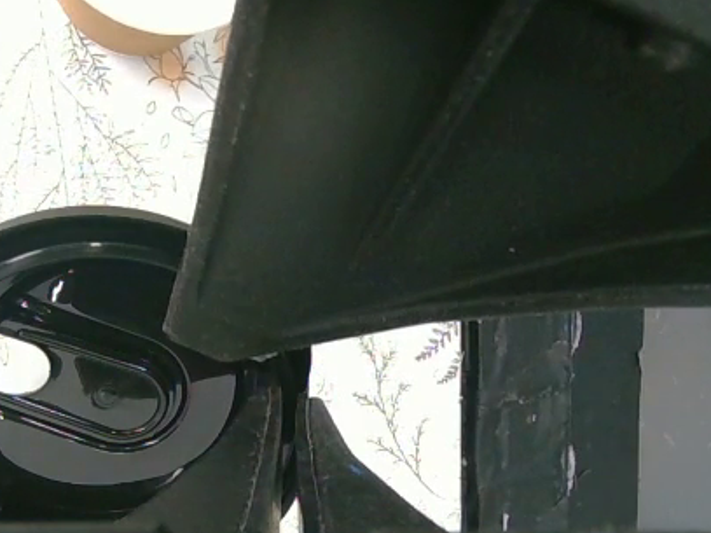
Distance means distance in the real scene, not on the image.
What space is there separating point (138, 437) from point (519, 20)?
0.120 m

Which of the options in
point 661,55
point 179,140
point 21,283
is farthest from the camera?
point 179,140

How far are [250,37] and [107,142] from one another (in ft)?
0.809

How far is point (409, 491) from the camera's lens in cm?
36.9

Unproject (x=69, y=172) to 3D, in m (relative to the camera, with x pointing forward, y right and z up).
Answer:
(0.290, -0.123, 0.041)

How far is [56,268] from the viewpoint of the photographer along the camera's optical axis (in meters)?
0.127

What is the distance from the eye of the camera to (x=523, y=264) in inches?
3.65

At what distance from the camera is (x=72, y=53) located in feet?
0.949

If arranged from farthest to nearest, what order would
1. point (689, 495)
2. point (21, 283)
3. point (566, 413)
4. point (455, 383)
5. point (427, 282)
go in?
point (689, 495) → point (566, 413) → point (455, 383) → point (21, 283) → point (427, 282)

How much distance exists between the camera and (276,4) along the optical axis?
71 millimetres

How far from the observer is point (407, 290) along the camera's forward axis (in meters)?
0.099

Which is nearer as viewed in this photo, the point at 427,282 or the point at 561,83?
the point at 561,83

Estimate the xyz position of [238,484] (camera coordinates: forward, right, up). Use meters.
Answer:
(0.090, -0.016, -0.030)

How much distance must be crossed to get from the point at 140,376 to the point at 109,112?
18.4 cm

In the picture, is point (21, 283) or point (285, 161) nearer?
point (285, 161)

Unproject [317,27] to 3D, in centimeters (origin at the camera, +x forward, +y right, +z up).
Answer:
(7.6, -0.4, 2.6)

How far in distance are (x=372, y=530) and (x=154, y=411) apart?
0.287 ft

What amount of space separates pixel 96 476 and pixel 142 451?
0.47 inches

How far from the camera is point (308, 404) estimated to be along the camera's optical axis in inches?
5.18

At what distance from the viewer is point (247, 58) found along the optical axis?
74 millimetres

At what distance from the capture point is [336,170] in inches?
3.44

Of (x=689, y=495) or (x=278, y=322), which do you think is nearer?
(x=278, y=322)
